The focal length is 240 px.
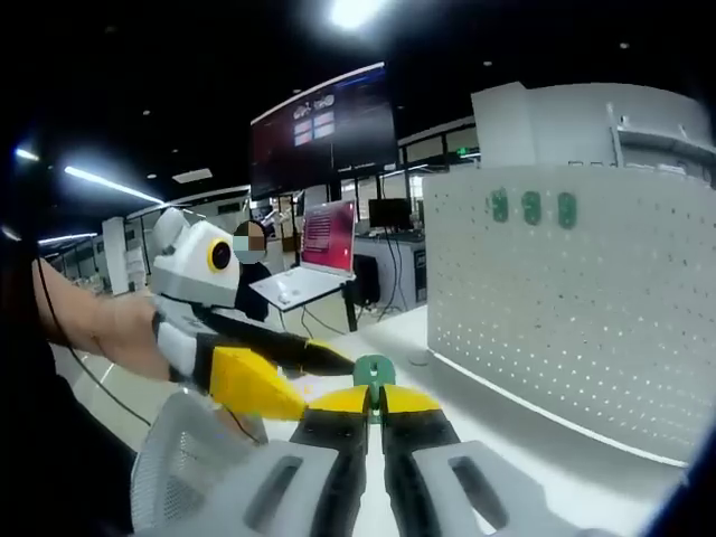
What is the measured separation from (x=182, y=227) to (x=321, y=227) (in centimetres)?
70.9

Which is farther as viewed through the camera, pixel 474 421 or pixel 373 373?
pixel 474 421

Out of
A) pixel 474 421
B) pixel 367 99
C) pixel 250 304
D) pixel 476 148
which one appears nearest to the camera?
pixel 474 421

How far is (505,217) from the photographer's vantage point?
0.29 meters

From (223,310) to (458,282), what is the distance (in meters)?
0.36

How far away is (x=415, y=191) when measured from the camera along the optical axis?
440.3 cm

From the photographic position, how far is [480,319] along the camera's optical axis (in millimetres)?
370

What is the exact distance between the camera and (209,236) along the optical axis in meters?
0.15

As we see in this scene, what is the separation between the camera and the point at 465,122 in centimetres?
291.8

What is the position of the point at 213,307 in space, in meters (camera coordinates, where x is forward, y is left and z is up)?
(0.162, 0.131, -0.027)

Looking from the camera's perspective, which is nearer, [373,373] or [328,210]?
[373,373]

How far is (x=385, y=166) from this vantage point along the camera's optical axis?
574 millimetres

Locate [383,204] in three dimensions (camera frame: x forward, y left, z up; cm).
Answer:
(293.1, -13.8, 90.3)

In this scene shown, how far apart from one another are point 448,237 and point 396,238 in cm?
222.8

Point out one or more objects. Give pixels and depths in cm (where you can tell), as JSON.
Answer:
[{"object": "open laptop", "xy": [319, 252], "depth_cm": 85.3}, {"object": "large screen", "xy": [324, 129], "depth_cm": 61.2}, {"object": "green hook", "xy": [374, 371], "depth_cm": 13.1}, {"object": "table", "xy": [537, 448]}]

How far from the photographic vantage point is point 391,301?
8.585ft

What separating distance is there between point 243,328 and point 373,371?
0.367 ft

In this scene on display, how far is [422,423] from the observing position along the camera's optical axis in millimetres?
70
